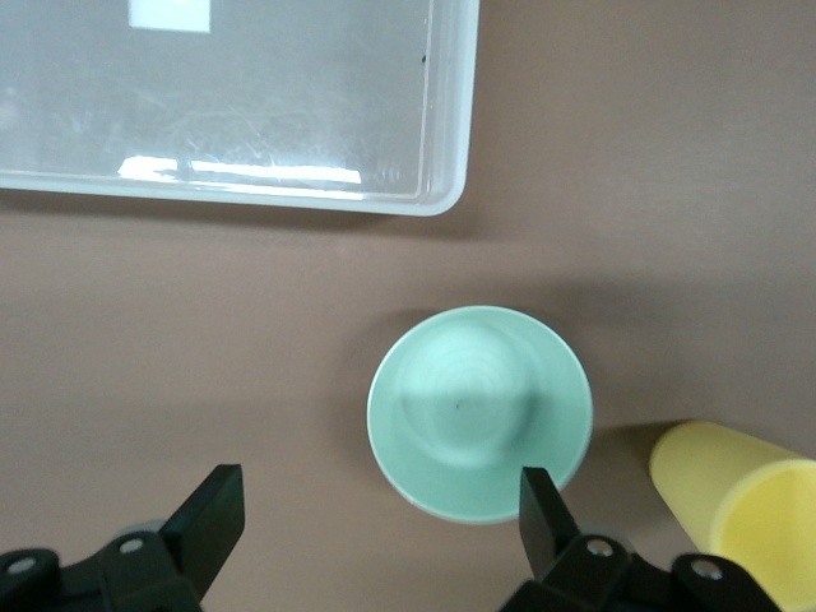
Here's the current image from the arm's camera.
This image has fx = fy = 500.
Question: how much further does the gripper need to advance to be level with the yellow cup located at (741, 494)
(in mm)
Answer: Approx. 66 millimeters.

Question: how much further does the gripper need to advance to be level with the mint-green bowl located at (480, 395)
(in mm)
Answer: Approx. 141 millimeters.

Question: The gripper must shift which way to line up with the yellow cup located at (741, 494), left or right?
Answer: Right.

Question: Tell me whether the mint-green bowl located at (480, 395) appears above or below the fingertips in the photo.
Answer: Above.

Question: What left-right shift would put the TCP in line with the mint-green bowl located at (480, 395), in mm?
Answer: 52 millimeters to the right.

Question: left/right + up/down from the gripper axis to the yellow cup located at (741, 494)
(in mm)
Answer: 166 millimeters to the right, 30 millimeters down.

